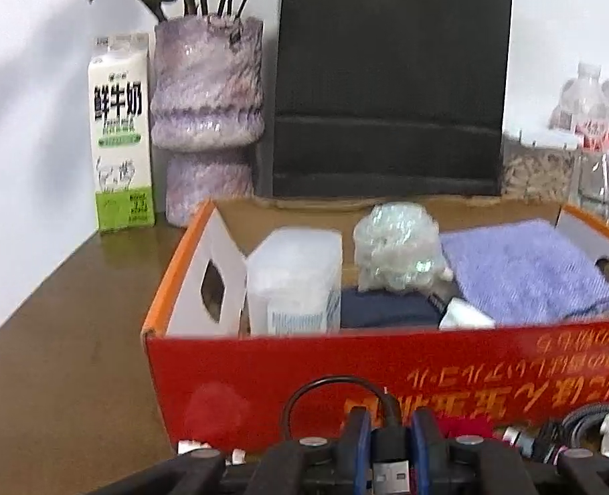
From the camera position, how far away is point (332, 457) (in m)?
0.096

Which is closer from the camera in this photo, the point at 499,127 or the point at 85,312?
the point at 85,312

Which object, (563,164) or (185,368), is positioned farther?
(563,164)

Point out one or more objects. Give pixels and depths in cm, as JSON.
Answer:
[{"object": "milk carton", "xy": [120, 133], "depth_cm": 55.4}, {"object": "black paper bag", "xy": [392, 75], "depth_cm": 51.8}]

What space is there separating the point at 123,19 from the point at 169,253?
0.344m

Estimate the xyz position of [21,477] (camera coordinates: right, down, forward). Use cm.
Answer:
(-15.7, 11.4, 21.4)

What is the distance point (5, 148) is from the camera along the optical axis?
654 mm

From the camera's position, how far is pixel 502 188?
1.845 feet

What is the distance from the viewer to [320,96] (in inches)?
20.78

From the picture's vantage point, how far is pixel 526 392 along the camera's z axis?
227 mm

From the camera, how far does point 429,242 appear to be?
32.3 centimetres

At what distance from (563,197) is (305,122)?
329 millimetres

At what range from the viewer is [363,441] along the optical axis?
0.104 metres

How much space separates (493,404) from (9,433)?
0.277 metres

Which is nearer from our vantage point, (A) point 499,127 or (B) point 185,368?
(B) point 185,368

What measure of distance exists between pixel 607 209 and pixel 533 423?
0.396 m

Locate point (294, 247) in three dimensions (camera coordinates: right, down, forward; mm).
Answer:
(-5, 0, 277)

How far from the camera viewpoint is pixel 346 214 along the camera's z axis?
1.411ft
